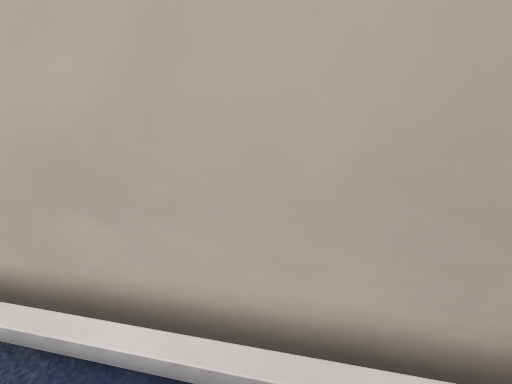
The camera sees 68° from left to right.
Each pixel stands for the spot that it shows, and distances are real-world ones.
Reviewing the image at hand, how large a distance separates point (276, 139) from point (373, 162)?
6.9 centimetres

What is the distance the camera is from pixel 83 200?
0.368 m

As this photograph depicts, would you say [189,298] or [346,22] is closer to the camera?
[346,22]

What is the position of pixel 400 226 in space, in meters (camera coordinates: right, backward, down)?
(0.110, -0.287, 0.026)

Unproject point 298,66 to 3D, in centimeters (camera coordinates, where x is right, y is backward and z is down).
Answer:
(2.6, -22.9, -7.6)

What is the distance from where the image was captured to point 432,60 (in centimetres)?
20.7

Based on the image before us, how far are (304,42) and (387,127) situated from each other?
75 millimetres

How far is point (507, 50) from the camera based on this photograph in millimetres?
195

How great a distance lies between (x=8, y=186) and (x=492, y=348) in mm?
498

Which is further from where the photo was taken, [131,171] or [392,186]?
[131,171]

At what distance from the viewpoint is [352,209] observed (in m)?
0.289

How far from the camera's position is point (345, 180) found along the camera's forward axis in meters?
0.273

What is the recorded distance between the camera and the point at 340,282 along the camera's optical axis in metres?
0.347

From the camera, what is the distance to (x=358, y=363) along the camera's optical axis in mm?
429

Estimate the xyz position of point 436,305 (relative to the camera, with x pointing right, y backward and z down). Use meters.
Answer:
(0.160, -0.333, 0.100)

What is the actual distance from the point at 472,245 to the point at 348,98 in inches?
5.94

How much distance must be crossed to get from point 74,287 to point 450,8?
498 mm

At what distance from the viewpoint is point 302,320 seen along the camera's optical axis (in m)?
0.402

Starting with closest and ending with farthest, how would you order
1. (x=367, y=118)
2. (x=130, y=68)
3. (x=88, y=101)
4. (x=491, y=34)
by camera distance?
(x=491, y=34) → (x=367, y=118) → (x=130, y=68) → (x=88, y=101)

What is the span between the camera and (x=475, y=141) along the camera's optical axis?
9.06 inches

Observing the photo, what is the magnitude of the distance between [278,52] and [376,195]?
0.124 metres

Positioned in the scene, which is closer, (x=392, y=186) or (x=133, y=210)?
(x=392, y=186)

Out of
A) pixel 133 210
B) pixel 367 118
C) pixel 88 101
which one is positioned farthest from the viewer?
pixel 133 210
